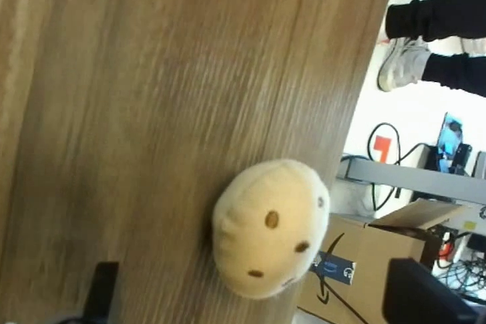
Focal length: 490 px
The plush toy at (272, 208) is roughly 40 millimeters across.
